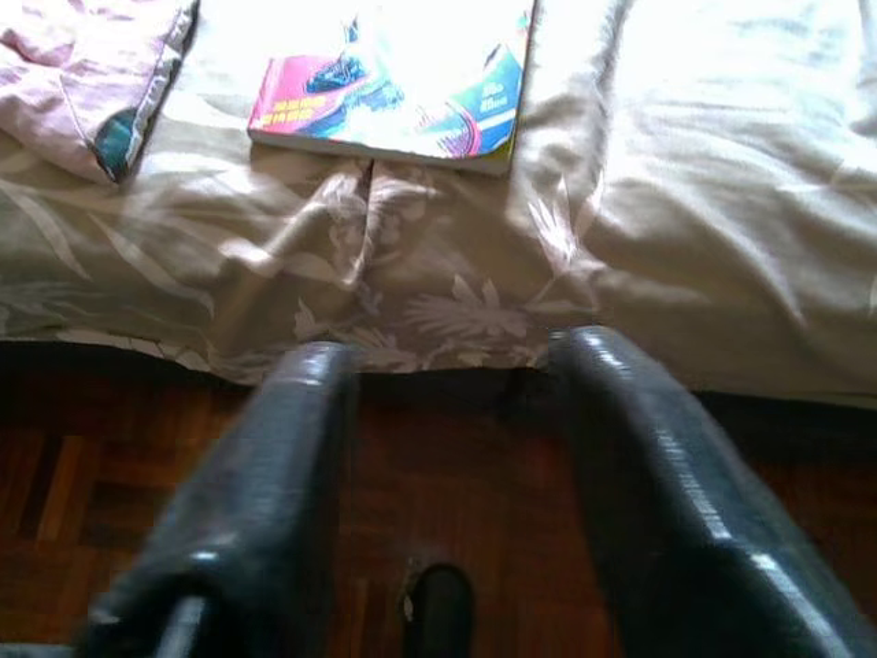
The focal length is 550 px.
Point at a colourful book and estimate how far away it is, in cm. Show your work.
Pixel: (391, 85)
Opposite edges: (277, 57), (520, 88)
Size in the image = √((520 - 277)² + (88 - 57)²) = 245 px
Actual size ≈ 12.2 cm
Depth = focal length · actual size / size in the image = 550 · 12.2 / 245 = 27.4 cm
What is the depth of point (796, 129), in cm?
26.7
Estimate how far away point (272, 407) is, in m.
0.07
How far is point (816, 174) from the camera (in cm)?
26.5
